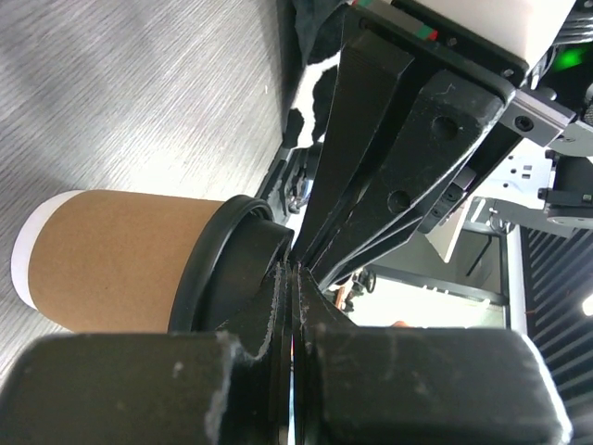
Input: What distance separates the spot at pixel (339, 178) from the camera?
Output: It's 14.1cm away.
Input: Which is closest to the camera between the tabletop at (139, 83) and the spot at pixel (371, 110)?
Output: the spot at pixel (371, 110)
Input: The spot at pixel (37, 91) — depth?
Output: Roughly 14.6cm.
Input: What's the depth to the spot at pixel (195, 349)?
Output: Close to 3.3cm.
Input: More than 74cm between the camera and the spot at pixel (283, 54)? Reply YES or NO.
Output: NO
